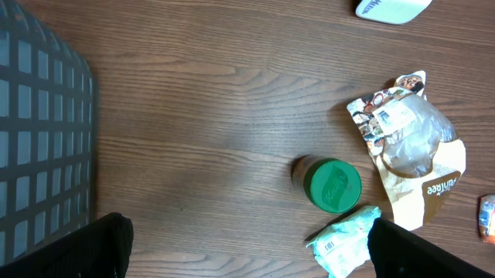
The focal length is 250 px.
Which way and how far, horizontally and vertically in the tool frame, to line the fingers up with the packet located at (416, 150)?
24.1 cm to the right and 9.9 cm down
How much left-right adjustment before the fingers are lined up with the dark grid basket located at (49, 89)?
17.8 cm to the left
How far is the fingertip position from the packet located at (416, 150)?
35.8 cm
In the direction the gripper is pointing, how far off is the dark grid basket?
14.8 cm
